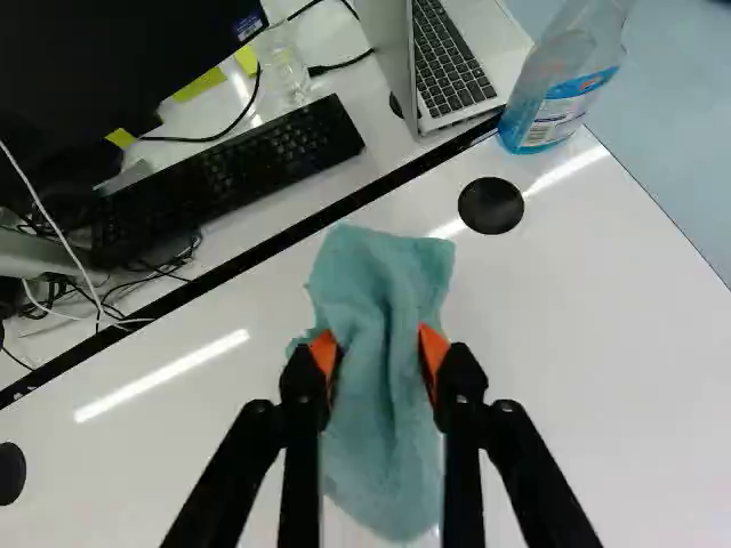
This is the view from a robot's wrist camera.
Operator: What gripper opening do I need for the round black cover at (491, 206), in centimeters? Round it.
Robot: That'd be about 9cm.
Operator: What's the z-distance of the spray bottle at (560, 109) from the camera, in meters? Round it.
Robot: Its depth is about 0.31m.
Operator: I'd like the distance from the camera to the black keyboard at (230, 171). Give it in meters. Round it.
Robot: It's 0.42m away.
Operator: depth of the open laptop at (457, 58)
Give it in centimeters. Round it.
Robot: Around 42cm.
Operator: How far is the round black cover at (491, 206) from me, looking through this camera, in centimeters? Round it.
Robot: Its depth is about 39cm.
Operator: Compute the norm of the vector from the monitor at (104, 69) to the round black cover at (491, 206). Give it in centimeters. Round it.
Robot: Looks like 47cm.
